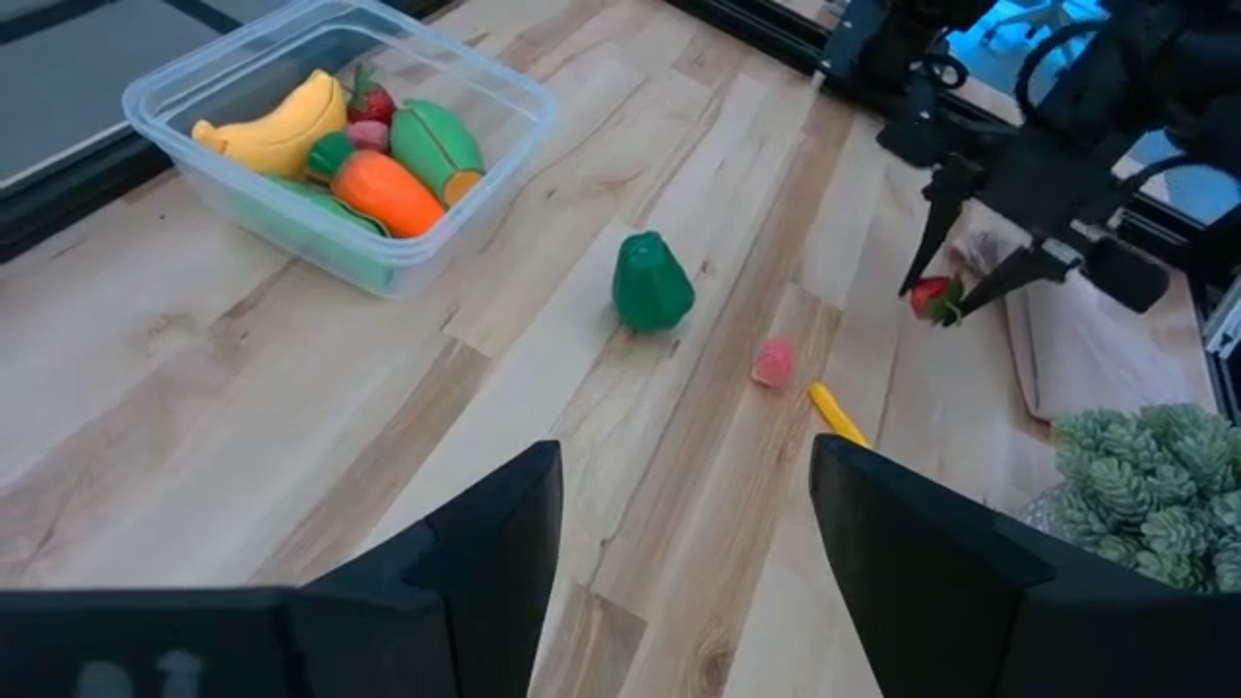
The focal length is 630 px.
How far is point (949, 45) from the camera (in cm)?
59.9
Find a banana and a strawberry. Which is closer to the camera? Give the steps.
Banana: at (268, 144), depth ≈ 34.8 cm
Strawberry: at (937, 293), depth ≈ 43.2 cm
Depths: 34.8 < 43.2
Answer: banana
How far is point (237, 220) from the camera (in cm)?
34.9
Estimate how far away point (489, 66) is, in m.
0.39
